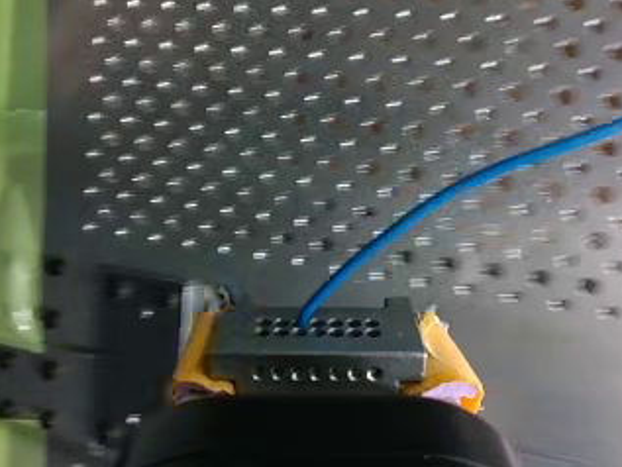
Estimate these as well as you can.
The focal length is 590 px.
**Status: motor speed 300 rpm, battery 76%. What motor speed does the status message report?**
300 rpm

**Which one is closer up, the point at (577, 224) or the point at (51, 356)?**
point at (577, 224)

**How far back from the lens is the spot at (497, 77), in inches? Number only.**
10.4

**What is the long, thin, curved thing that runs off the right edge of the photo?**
A cable

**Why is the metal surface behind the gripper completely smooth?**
It isn't; it's covered in rows of small bumps or holes

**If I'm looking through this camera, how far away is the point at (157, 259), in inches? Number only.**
12.4

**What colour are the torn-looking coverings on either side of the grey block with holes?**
They are mostly yellow-orange.

